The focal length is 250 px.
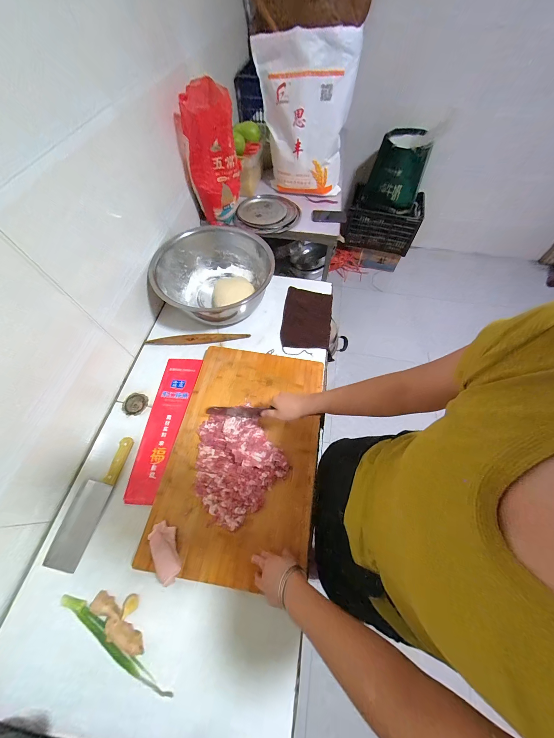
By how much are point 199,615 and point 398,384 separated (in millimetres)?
634

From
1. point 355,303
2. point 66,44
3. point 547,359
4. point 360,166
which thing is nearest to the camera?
point 547,359

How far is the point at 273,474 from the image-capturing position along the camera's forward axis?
2.008 feet

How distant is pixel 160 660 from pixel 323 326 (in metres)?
0.907

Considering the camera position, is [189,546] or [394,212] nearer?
[189,546]

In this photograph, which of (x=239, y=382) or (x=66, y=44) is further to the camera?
(x=66, y=44)

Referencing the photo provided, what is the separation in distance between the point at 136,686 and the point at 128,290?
1.283 m

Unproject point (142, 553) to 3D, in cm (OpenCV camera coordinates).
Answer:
(-29.2, 40.0, 55.6)

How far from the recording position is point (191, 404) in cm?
70.3

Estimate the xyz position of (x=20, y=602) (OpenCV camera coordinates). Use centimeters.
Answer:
(-53.0, 47.9, 53.8)

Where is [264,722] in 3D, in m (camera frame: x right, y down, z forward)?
(-0.023, 0.662, 0.485)

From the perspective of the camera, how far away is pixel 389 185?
1.471m

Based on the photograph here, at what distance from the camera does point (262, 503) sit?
0.590 metres

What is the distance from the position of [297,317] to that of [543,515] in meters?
0.804

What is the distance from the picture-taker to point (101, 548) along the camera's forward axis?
0.578 metres

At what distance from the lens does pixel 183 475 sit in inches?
24.56

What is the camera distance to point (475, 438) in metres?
0.226

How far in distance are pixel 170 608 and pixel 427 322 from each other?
2.144 meters

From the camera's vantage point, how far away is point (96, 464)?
65.7 centimetres

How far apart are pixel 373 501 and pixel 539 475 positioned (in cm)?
27.6

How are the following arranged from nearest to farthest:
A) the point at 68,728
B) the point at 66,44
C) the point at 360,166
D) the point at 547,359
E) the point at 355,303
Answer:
the point at 547,359, the point at 68,728, the point at 66,44, the point at 360,166, the point at 355,303

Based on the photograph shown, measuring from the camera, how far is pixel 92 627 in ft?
1.698

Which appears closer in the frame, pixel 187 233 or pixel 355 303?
pixel 187 233
